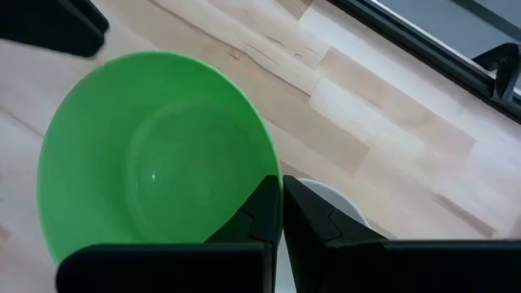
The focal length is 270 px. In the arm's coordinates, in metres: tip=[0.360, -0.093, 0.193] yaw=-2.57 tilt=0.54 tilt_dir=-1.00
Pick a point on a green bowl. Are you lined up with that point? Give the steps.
Green bowl: pixel (158, 157)
Spot straight below the gripper: (267, 192)
Error right in the image: about -0.069 m
Error up in the image: about 0.020 m
Image right, in the arm's axes = (cos(yaw), sin(yaw)) = (cos(-2.57), sin(-2.57)) = (-0.841, -0.541)
Image up, in the arm's axes = (-sin(yaw), cos(yaw)) = (0.541, -0.841)
Move = error right * image right + error up * image up = -0.069 * (-0.841, -0.541) + 0.020 * (0.541, -0.841) = (0.069, 0.021) m
Target = tip + move = (0.360, -0.093) + (0.069, 0.021) = (0.429, -0.072) m
Length of the move = sqrt(0.069^2 + 0.021^2) = 0.072 m
Lined up (within 0.02 m)? 0.072 >= 0.02, so no
